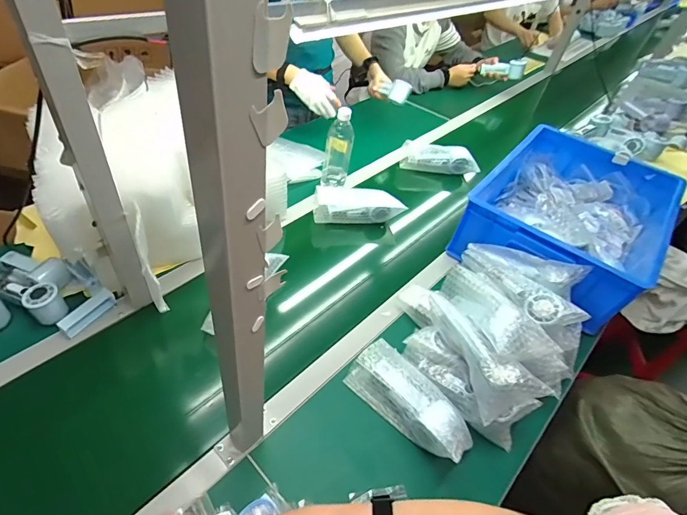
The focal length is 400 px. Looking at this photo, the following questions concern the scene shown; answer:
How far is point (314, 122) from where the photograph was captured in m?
1.35

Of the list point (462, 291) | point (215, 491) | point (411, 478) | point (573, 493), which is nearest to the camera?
point (215, 491)

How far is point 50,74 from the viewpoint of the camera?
1.347 ft

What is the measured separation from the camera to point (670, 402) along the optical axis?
3.404 ft

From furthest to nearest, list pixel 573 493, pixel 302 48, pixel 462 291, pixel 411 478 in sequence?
pixel 302 48 > pixel 573 493 > pixel 462 291 > pixel 411 478

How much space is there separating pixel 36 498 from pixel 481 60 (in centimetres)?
199.8

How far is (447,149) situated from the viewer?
118.9cm

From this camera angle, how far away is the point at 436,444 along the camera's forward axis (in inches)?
23.36

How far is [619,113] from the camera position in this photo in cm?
144.0

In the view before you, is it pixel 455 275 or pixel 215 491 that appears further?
pixel 455 275

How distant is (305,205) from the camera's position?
95.6 centimetres

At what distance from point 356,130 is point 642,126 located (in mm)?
985

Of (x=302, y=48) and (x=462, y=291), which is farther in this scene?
(x=302, y=48)

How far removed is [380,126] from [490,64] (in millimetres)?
461

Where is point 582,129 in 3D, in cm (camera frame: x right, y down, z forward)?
(75.3, -40.8, 136.1)

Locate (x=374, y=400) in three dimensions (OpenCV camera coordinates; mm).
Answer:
(48, 238, 670)

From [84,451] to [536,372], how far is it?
1063mm

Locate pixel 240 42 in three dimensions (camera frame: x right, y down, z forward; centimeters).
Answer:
(-5.3, -10.8, 19.5)

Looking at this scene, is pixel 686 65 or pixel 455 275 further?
pixel 686 65

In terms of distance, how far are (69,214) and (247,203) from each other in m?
0.44

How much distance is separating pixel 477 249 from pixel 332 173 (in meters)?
0.44

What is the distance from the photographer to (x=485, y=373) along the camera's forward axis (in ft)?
2.04

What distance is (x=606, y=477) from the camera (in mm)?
987
